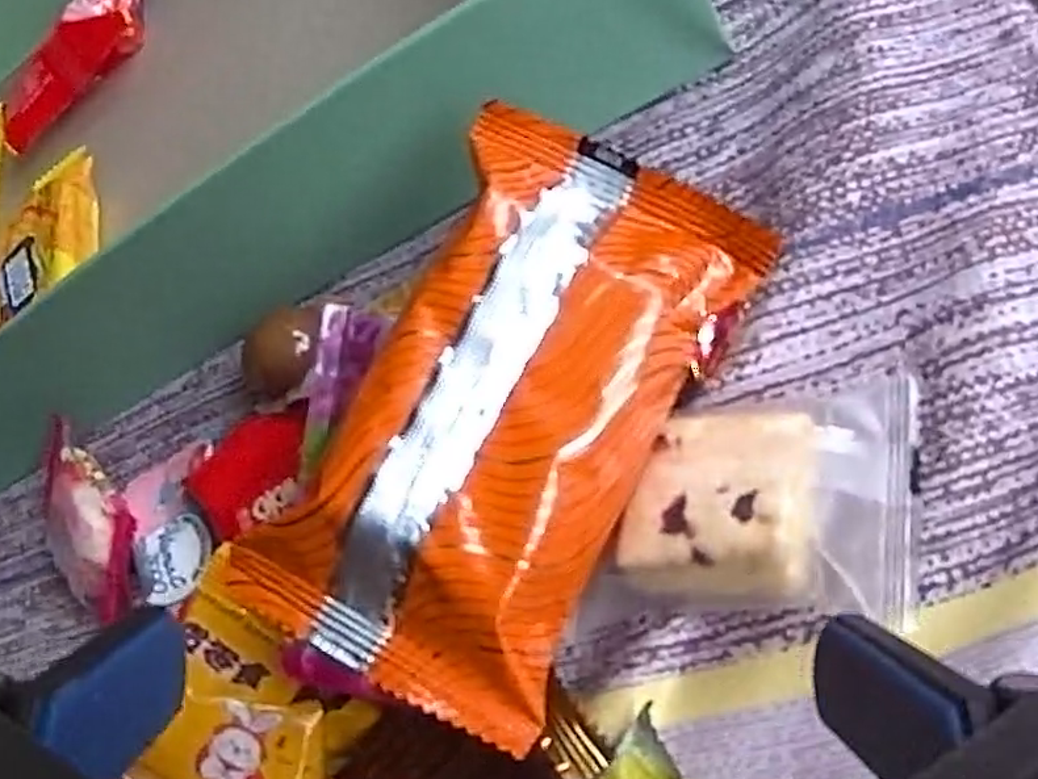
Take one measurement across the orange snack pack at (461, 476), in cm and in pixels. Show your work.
Actual size ~ 11.5 cm
Edges: (363, 675), (620, 159)
Size in pixels = sqrt((620 - 363)**2 + (675 - 159)**2) = 576 px
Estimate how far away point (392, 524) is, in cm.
17.3
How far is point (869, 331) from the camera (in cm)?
19.6
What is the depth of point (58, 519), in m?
0.274
